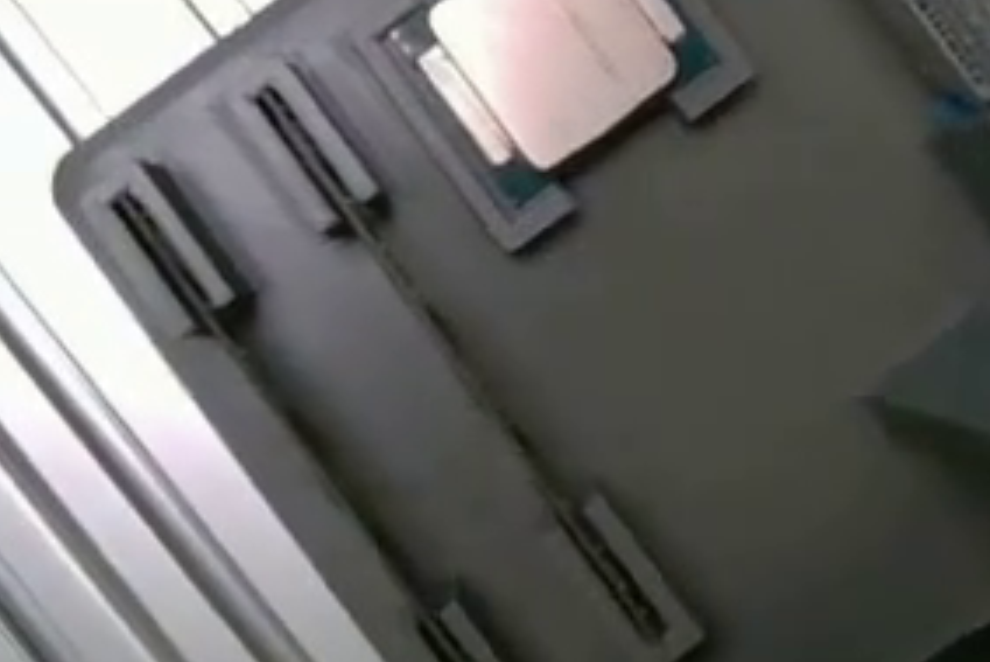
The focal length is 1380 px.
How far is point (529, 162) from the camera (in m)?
0.29
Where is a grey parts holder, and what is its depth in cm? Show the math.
Location: (564, 401)
Opposite edges: (318, 559), (930, 109)
Apparent size = √((930 - 318)² + (559 - 109)²) = 760 px
Real size ≈ 16.4 cm
Distance = focal length × real size / apparent size = 1380 × 16.4 / 760 = 29.8 cm
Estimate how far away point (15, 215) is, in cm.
30.8
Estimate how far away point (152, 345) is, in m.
0.30
